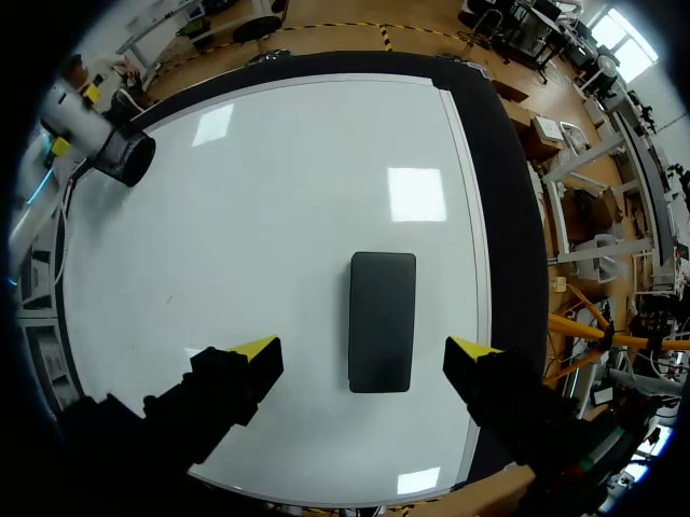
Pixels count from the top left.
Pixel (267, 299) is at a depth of 19.3 centimetres.
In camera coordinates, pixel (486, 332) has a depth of 19.8 centimetres.
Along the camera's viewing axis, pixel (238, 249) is 19.6 centimetres out.
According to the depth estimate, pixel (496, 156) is 22.0 centimetres from the camera.
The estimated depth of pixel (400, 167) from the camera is 21.0 centimetres.
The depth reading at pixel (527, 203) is 21.8 centimetres.
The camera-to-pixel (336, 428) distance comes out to 18.3 centimetres.
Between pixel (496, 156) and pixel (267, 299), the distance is 30.0 centimetres.
